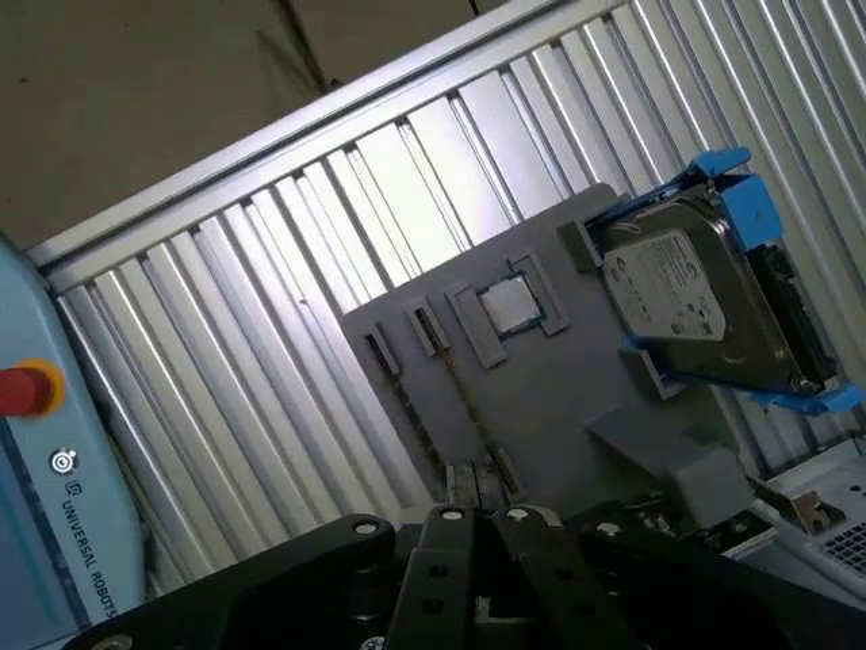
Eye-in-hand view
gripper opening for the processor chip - 3 cm
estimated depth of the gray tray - 36 cm
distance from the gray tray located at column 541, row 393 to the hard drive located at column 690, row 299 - 13 cm
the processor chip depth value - 35 cm
